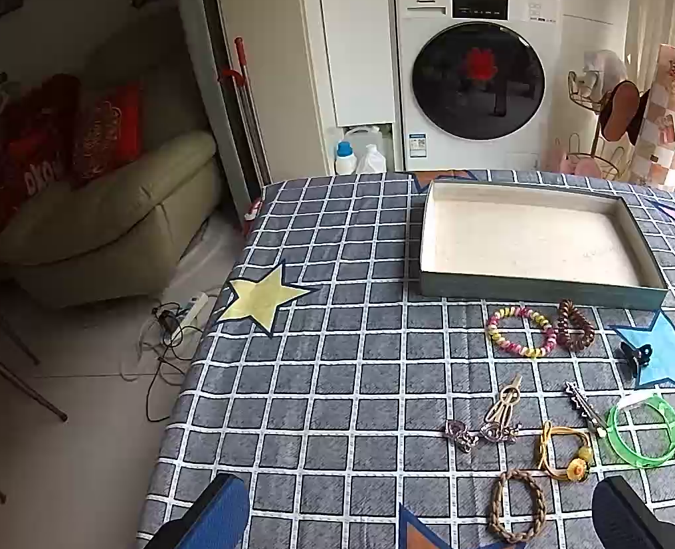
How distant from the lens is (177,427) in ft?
1.232

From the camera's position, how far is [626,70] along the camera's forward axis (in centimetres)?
115.6

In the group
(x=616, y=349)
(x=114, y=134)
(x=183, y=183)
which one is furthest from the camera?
(x=114, y=134)

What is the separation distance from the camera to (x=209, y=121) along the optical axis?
1.369 meters

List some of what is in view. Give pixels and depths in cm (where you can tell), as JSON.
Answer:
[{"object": "brown coil hair tie", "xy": [577, 325]}, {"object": "pastel bead bracelet", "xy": [519, 329]}, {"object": "shallow grey tray", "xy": [538, 290], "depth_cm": 40.1}, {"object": "sofa", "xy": [115, 217], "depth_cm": 110.5}, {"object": "washing machine", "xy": [476, 78], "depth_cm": 135.2}, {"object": "green bangle", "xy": [643, 430]}]

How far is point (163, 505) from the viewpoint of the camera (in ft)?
1.029

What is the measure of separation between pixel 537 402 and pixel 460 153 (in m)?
1.454

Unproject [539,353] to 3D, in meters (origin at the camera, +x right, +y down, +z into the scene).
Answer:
(0.193, 0.072, 0.354)

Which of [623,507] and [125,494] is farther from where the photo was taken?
[125,494]

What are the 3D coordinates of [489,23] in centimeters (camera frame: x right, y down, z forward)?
(47.5, -94.1, 121.6)

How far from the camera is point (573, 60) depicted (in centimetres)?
121.9

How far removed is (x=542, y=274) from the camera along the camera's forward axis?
43.7 centimetres

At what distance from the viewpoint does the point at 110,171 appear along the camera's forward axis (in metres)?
1.388

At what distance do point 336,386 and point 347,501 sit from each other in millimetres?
115

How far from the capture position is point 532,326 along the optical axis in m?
0.388

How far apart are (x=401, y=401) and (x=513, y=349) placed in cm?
12.1

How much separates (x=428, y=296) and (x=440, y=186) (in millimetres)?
207

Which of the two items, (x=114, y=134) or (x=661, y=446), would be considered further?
(x=114, y=134)
